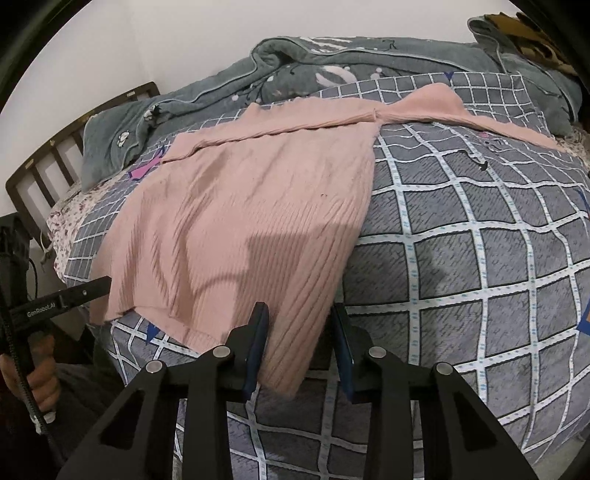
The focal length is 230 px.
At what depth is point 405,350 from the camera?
9.3cm

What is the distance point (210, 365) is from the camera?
66 mm

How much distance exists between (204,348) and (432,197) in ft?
0.568

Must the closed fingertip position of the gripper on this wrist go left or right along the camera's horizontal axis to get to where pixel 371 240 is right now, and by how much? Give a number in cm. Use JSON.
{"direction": "right", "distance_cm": 3.9}

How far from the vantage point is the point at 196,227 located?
151mm

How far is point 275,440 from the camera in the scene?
0.092m

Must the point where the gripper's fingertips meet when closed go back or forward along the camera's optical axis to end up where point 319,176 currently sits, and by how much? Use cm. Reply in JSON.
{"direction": "forward", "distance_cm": 2.4}

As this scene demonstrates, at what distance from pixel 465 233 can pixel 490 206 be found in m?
0.034

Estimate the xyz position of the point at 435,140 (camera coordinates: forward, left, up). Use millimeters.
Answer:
(171, -130, 107)

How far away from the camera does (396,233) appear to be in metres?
0.119

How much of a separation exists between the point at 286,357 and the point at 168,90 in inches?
55.64

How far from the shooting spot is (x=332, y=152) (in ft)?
0.579

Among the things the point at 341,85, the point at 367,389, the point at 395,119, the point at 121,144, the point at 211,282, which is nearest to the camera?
the point at 367,389

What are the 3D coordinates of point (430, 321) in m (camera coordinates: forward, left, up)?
(0.094, -0.064, -0.034)

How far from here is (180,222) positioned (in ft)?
0.506

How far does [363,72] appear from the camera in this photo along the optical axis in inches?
15.19

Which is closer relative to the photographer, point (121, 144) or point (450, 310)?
point (450, 310)

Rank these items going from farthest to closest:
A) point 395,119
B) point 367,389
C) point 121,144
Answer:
point 121,144 → point 395,119 → point 367,389

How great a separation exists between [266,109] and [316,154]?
364mm

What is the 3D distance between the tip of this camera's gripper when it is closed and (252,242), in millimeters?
51

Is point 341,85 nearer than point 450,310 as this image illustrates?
No

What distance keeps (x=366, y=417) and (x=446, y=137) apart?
23.4cm

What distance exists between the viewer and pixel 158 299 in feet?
0.469

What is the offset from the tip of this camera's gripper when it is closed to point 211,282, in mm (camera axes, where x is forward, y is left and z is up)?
(3, 56, 17)

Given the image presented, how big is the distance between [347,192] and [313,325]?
0.080 m

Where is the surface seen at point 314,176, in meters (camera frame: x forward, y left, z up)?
(0.155, -0.010, 0.053)

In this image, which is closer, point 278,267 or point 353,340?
point 353,340
